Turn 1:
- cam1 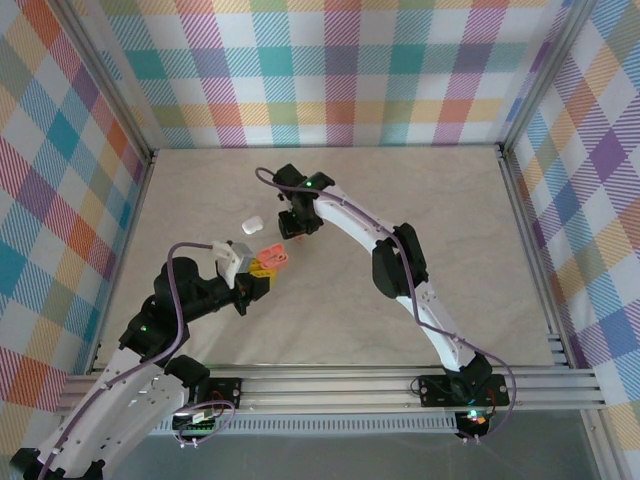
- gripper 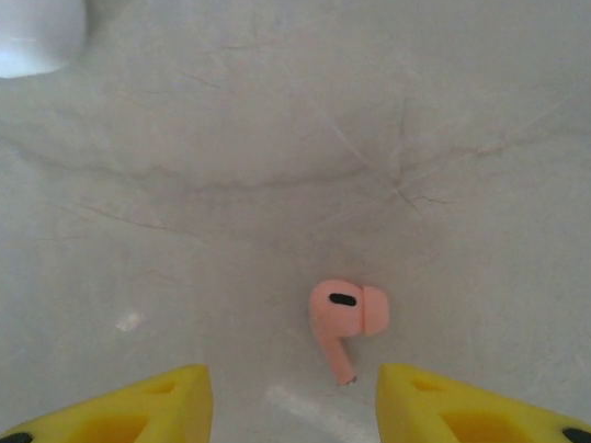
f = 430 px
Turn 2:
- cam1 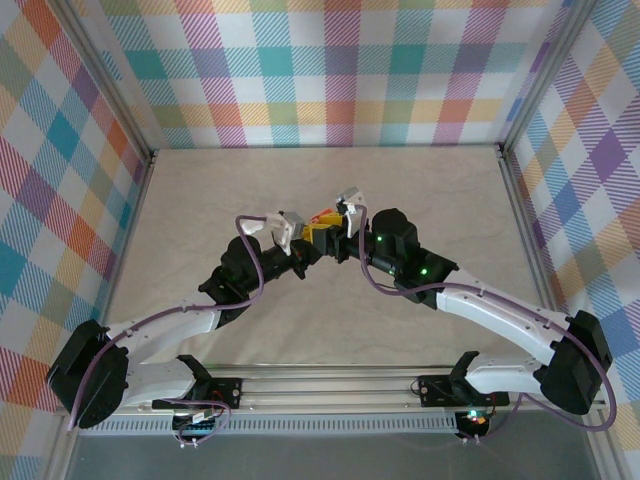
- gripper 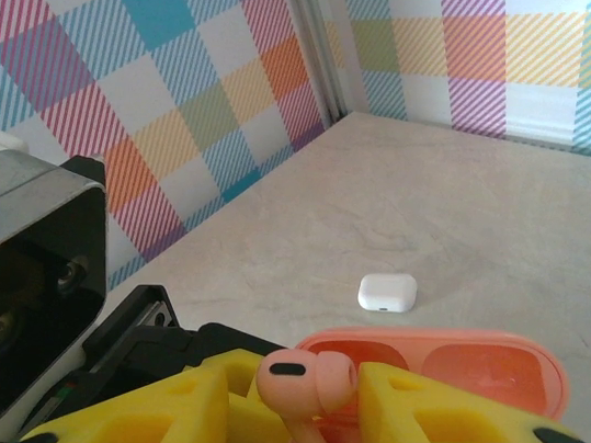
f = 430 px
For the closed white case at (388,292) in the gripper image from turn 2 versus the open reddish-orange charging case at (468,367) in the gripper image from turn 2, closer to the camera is the open reddish-orange charging case.
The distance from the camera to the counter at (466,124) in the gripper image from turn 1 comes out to 11 cm.
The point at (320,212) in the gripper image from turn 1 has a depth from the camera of 12 cm.
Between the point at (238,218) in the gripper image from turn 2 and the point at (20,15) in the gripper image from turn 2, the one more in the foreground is the point at (20,15) in the gripper image from turn 2.
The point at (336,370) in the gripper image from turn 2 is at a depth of 9 cm.
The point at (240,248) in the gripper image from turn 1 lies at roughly 13 cm from the camera.
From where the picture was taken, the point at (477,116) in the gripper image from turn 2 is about 64 cm away.
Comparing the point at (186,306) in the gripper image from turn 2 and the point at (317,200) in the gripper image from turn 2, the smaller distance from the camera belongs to the point at (186,306) in the gripper image from turn 2.
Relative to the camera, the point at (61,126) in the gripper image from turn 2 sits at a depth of 57 cm.
